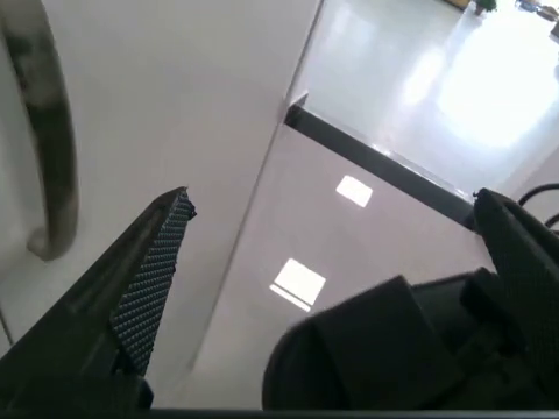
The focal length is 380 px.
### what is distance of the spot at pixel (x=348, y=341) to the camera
Around 26.0 cm.

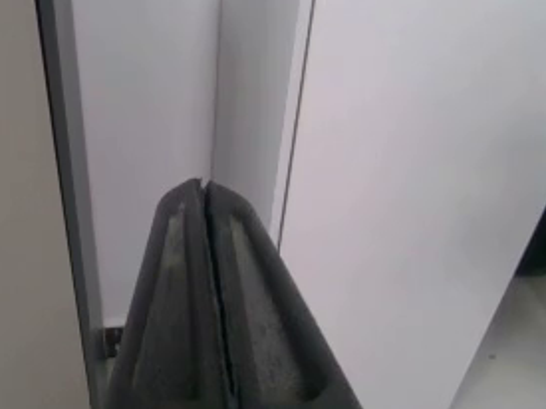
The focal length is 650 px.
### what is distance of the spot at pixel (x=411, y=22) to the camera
Around 46.9 cm.

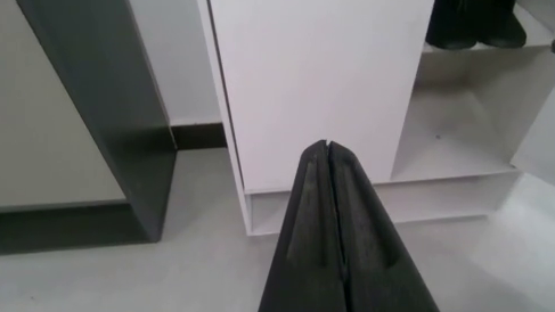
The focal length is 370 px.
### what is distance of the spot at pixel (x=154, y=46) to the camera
Around 69.0 cm.

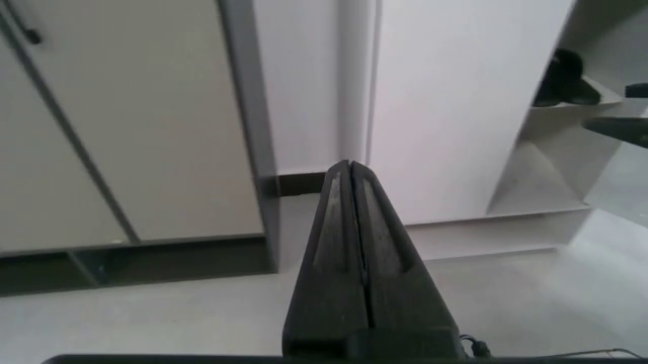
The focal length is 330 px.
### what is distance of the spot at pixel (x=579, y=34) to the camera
Around 64.8 cm.

